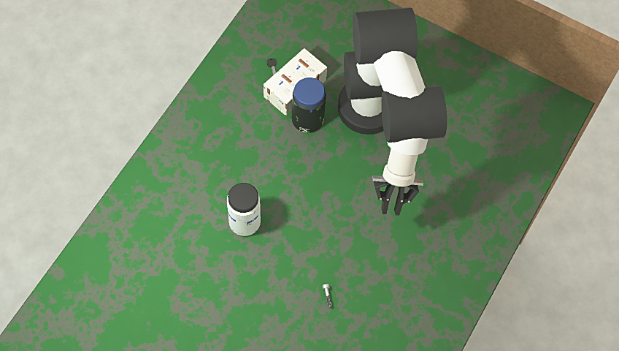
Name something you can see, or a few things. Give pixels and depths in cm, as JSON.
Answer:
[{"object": "jar", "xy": [308, 104], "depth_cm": 226.7}]

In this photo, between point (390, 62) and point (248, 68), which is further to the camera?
point (248, 68)

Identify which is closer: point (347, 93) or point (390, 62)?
point (390, 62)

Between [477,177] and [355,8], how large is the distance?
1.664 ft

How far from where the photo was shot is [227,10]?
11.610 feet

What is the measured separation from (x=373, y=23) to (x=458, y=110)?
47.4 centimetres

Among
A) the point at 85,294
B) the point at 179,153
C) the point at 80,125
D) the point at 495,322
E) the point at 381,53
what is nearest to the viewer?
the point at 381,53

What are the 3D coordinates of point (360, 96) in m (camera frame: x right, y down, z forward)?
(0.108, -0.165, 2.256)

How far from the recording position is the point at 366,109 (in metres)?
2.33

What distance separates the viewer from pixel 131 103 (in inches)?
133.04

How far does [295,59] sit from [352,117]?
0.604 feet

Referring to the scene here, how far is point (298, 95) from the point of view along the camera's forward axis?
7.452 feet

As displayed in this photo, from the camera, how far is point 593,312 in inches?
123.16

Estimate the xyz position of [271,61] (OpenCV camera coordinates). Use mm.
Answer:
(-88, -262, 2454)

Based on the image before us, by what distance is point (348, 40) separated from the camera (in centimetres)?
248.8

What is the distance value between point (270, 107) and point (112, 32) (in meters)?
1.26

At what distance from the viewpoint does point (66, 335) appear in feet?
7.11

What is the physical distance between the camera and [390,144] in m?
2.10
